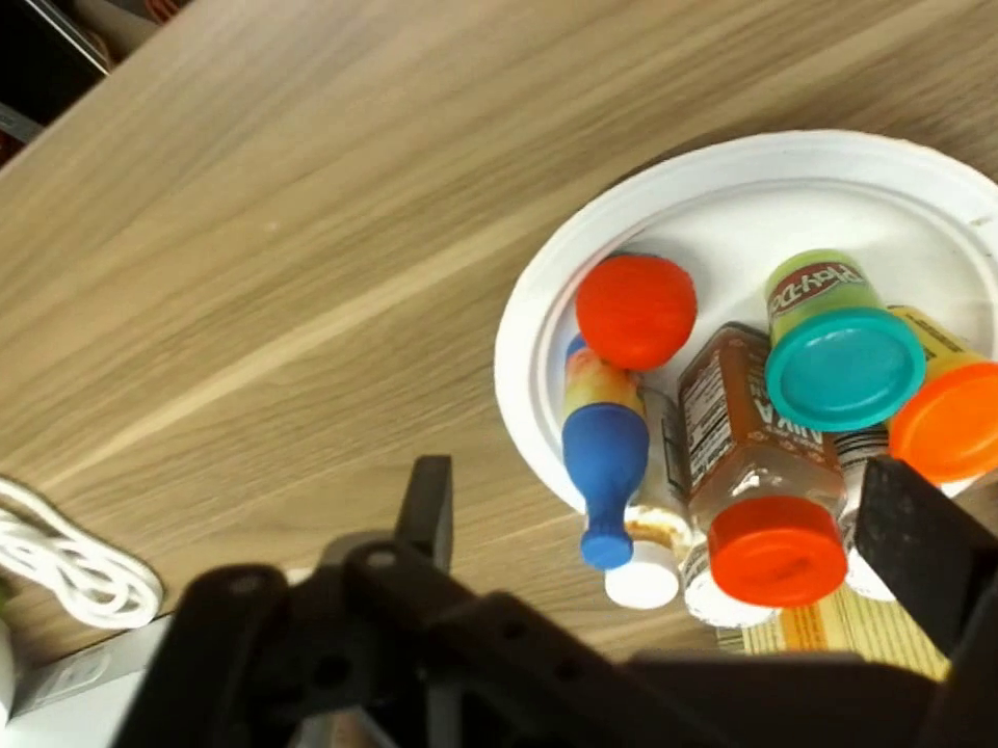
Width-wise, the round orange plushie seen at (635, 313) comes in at 4 cm.
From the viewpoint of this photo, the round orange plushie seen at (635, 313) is 27 cm away.
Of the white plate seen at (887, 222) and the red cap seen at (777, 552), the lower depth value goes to the red cap.
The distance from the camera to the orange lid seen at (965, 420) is 26 cm.
